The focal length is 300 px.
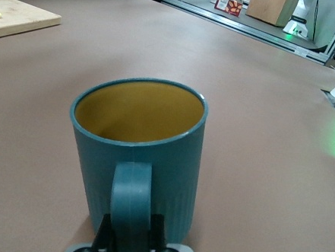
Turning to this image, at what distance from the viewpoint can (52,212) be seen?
207mm

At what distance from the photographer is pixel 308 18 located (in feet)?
7.816

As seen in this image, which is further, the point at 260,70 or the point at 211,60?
the point at 260,70

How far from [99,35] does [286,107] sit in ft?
1.395

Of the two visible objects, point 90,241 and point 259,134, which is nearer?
point 90,241

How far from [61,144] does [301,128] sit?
425mm

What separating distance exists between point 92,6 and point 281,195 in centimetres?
81.5

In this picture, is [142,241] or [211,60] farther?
[211,60]

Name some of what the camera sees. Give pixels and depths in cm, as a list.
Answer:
- cup (164, 155): 15.3 cm
- handle (131, 219): 13.4 cm

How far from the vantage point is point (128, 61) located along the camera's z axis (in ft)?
1.797

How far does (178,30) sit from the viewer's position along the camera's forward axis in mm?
989

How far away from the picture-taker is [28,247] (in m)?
0.178

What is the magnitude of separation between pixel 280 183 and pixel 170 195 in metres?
0.220

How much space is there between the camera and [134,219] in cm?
13.4

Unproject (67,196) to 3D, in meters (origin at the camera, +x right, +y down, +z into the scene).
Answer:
(-0.077, 0.054, 0.223)

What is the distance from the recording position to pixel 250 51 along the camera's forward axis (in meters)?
1.081

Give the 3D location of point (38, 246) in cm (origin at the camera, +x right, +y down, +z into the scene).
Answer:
(-8.1, 7.5, 18.1)

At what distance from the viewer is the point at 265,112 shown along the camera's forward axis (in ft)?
1.791
